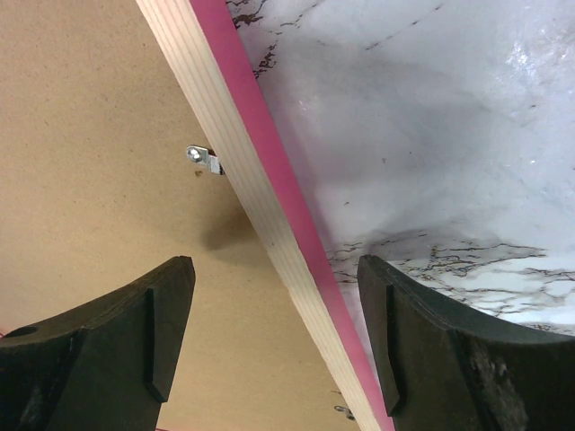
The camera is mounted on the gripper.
[request] how far away is the point at (393, 187) from the camera in this shot
Use centimeters.
[reply] 12.8
[request] how far away is the point at (261, 294) from the camera in this shot
Use centimeters.
[reply] 18.2
[request] how far away is the point at (449, 382) from the camera in this shot
Use centimeters.
[reply] 6.8
[request] how far away is the point at (551, 373) from the camera in this shot
Use centimeters.
[reply] 4.6
[request] how far away is the point at (432, 19) from the camera in this shot
Use centimeters.
[reply] 9.2
